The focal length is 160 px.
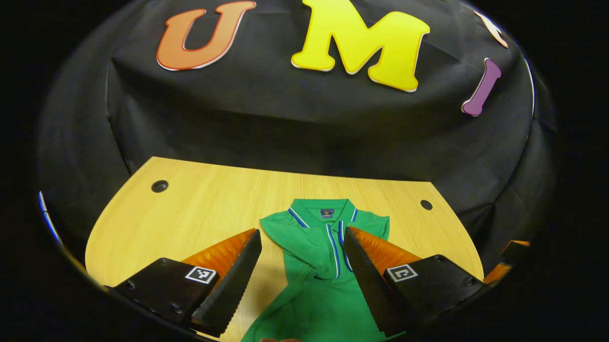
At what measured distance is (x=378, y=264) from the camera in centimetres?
9.3

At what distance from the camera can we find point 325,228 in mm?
345

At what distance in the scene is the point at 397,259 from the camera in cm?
9.1

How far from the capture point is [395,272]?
0.071 metres

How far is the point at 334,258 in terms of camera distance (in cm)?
28.1

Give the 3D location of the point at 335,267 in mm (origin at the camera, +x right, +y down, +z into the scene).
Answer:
(60, 218, 260)

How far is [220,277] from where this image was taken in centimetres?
7.4

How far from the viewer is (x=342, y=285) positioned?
22.4 centimetres

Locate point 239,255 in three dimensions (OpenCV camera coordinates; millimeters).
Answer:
(-53, 77, 105)

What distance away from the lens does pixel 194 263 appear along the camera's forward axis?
8.0 cm

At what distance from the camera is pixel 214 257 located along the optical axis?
96mm
